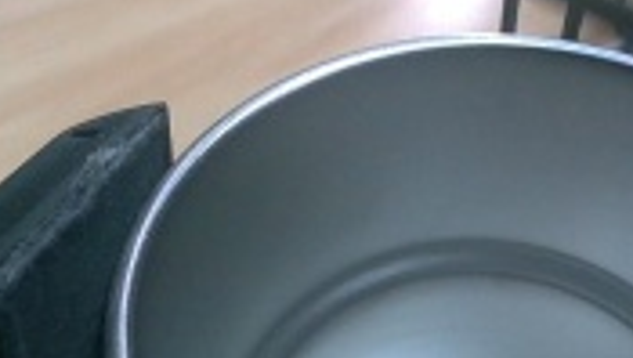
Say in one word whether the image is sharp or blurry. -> Blurry
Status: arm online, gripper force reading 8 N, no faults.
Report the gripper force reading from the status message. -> 8 N
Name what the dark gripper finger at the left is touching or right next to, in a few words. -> a grey round container's rim
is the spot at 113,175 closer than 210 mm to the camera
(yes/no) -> Yes.
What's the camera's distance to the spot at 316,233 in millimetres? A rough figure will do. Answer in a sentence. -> I'd estimate 103 mm.
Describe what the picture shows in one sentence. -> A close view into a round grey container with a shiny rim, with a dark gripper finger at the left and a light wood-like surface behind.
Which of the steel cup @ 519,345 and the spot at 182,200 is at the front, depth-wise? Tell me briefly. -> the spot at 182,200
